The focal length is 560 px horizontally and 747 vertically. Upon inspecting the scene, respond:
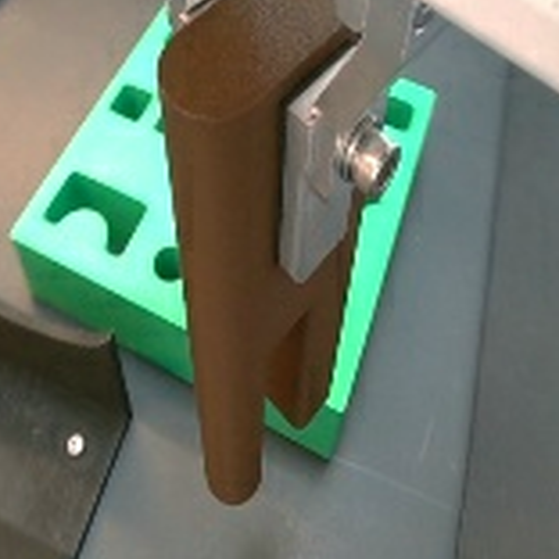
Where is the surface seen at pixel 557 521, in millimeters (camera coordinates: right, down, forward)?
(144, 95, 296)

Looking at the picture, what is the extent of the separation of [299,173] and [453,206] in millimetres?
368

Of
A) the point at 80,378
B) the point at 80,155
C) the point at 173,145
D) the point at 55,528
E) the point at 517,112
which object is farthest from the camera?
the point at 517,112

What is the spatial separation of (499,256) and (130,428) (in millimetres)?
282

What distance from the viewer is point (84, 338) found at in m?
0.30

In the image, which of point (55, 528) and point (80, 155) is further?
point (80, 155)

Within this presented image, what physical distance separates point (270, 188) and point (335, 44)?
27mm

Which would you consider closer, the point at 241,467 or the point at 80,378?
the point at 241,467

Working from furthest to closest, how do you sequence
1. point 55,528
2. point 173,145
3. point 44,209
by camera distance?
point 44,209 > point 55,528 > point 173,145

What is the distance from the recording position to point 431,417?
37.5 cm

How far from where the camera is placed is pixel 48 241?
35.2 cm

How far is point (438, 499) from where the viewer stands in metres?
0.35

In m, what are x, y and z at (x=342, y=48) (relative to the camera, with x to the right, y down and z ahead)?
(0.013, -0.037, 0.121)

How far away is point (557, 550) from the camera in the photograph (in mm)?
289

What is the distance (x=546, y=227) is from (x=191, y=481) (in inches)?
10.97

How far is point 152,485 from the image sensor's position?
33.6 cm

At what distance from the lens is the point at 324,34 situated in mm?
119

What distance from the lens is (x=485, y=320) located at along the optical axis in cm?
40.3

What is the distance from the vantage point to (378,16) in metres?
0.11

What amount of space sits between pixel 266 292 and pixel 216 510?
214 millimetres

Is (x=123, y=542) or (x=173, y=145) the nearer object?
(x=173, y=145)

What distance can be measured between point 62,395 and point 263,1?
0.28m

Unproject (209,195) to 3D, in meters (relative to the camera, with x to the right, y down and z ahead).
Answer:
(-0.015, -0.013, 0.120)
